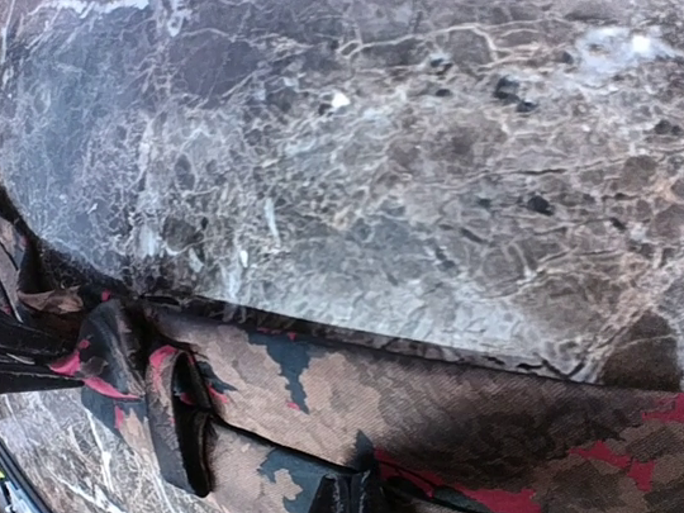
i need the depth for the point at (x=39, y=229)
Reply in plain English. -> Around 178 millimeters.
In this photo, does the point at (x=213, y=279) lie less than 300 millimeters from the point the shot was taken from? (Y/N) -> Y.
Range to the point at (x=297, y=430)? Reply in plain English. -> Somewhere near 99 millimeters.
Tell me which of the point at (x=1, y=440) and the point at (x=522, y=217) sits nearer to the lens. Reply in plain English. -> Looks like the point at (x=522, y=217).
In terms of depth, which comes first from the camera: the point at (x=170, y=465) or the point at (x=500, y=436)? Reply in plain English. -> It's the point at (x=500, y=436).
